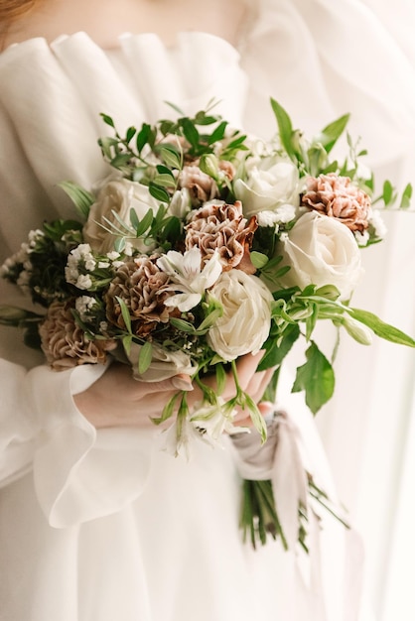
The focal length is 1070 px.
As seen in the photo, which lies farther from the camera: the brown carnation at (139,296) or the surface at (199,531)? Answer: The surface at (199,531)
Guess how far the surface at (325,10) is from the lens. Answer: About 112.9 cm
distance camera the white rose at (240,314) Answer: About 84.3 cm
